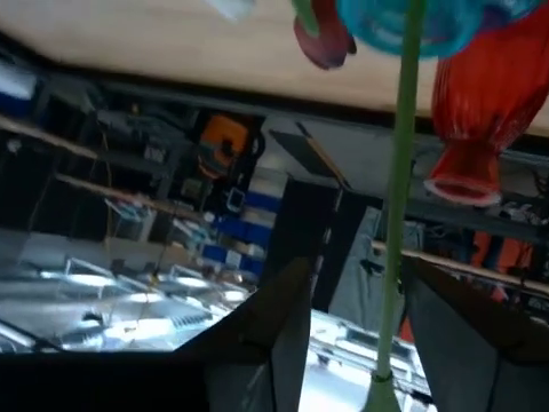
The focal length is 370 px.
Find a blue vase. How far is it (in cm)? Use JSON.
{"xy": [372, 17], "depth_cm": 11.4}
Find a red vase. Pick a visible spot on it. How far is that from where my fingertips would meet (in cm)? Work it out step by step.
Where the fingertips would meet: pixel (364, 274), depth ≈ 11.0 cm
Red vase: pixel (494, 79), depth ≈ 16.8 cm
Forward = object depth - fingertip depth = 16.8 - 11.0 = 5.8 cm
Right of the fingertips ≈ 6.5 cm
Down from the fingertips ≈ -7.8 cm
Total distance = √(forward² + right² + down²) = √(5.8² + 6.5² + (-7.8)²) = 11.7 cm
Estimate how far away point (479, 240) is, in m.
2.81
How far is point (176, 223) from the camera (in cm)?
389.2
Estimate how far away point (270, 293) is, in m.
0.08
